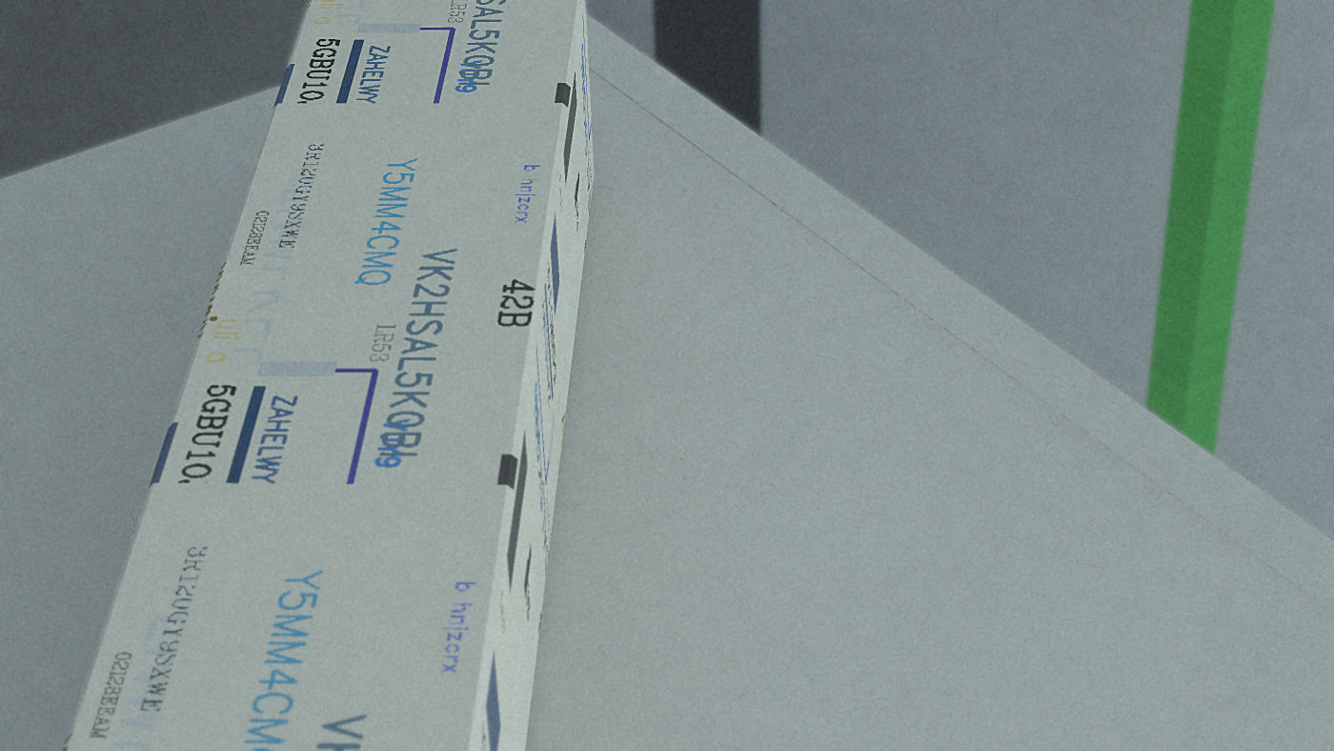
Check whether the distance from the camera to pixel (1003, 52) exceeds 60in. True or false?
true
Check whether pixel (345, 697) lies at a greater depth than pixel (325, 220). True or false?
false
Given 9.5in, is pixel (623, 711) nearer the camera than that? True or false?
false
